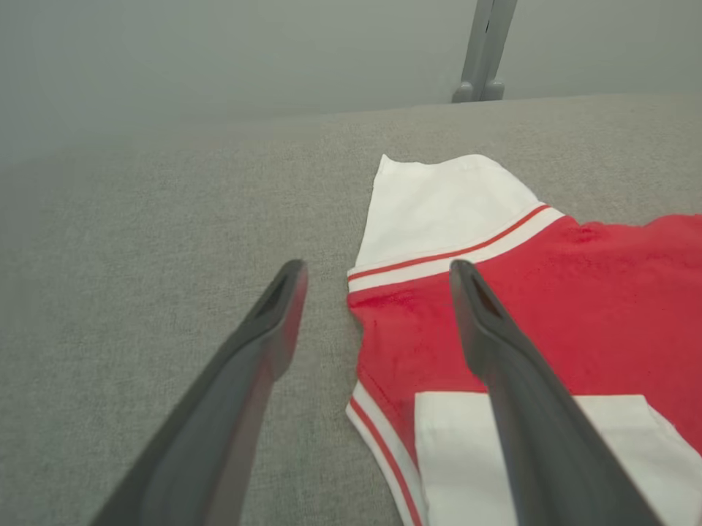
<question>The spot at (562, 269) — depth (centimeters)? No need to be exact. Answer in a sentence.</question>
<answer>The range from the camera to the spot at (562, 269) is 22 cm.</answer>
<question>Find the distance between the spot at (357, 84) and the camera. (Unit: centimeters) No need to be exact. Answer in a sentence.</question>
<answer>The depth at the spot at (357, 84) is 64 cm.</answer>
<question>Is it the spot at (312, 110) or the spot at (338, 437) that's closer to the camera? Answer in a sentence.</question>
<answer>When the spot at (312, 110) and the spot at (338, 437) are compared by distance to the camera, the closer is the spot at (338, 437).</answer>
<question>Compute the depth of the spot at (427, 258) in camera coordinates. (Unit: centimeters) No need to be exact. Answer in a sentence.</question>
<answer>As far as I can tell, the spot at (427, 258) is 22 cm from the camera.</answer>
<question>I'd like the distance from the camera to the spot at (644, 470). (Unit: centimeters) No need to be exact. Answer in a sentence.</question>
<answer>From the lens, the spot at (644, 470) is about 15 cm away.</answer>
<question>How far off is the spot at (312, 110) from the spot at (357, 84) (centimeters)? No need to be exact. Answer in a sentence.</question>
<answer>The distance of the spot at (357, 84) from the spot at (312, 110) is about 10 cm.</answer>
